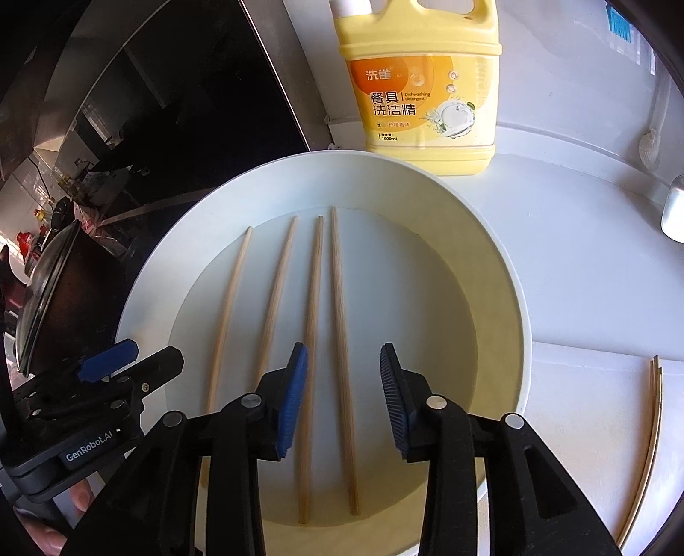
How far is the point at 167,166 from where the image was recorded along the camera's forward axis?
0.319 metres

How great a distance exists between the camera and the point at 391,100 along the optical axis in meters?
0.180

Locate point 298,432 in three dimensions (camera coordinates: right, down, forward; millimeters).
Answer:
(-29, 90, 150)

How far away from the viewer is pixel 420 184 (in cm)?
15.6

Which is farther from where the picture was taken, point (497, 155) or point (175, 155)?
point (175, 155)

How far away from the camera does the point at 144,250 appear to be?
277mm

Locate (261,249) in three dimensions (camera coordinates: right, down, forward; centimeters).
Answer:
(-7.5, -3.9, 23.0)

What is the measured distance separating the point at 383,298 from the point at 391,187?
0.267 feet

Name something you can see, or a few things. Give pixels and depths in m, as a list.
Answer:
- white round plate (141,308): 0.186 m
- yellow dish-soap bottle (428,99): 0.170 m

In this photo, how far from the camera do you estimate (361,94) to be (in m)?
0.182

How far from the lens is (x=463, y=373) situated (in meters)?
0.145

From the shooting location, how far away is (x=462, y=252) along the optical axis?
0.153 metres

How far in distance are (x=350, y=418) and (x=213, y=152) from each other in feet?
1.133

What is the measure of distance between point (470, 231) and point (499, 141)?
0.219 m

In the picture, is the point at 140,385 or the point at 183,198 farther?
the point at 183,198

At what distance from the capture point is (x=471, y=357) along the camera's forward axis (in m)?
0.147

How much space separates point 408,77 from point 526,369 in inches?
8.56

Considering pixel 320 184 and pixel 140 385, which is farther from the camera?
pixel 320 184
